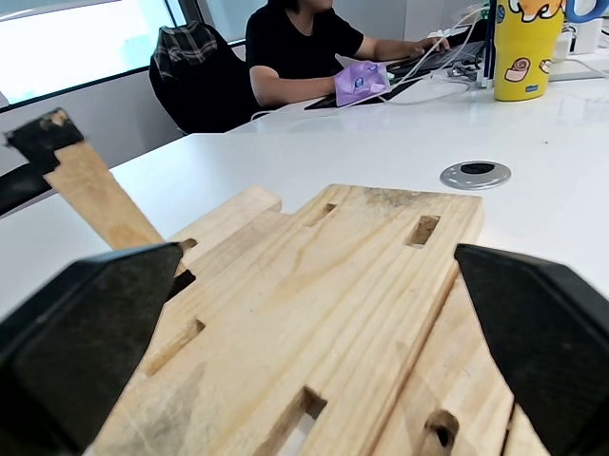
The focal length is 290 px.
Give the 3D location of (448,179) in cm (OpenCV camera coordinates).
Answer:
(13.7, -6.2, 28.1)

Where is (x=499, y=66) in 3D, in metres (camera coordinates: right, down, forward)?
(0.285, -0.265, 0.430)

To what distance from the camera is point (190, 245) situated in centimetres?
25.7

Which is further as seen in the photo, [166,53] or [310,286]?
[166,53]

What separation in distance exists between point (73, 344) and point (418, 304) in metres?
0.132

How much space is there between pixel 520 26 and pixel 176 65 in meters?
1.169

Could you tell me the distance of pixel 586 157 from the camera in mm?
258

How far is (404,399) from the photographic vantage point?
4.33 inches

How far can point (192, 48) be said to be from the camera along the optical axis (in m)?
1.164

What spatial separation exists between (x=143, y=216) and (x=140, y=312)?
127mm

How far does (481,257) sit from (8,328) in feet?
0.334

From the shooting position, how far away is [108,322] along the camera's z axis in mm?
62

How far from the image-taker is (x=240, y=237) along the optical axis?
24.2cm

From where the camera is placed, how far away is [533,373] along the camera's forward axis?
0.061 meters

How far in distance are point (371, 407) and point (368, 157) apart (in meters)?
0.331

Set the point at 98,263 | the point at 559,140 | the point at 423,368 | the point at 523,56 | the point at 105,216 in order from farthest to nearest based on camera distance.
the point at 523,56 → the point at 559,140 → the point at 105,216 → the point at 423,368 → the point at 98,263

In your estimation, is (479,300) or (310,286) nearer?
(479,300)

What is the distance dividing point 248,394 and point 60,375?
8.6 centimetres

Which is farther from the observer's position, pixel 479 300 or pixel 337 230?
pixel 337 230

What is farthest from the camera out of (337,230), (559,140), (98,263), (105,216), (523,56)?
(523,56)

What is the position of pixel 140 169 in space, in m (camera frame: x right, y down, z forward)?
(-0.355, -0.156, 0.612)

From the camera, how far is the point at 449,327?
129mm

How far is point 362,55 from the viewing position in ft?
3.880
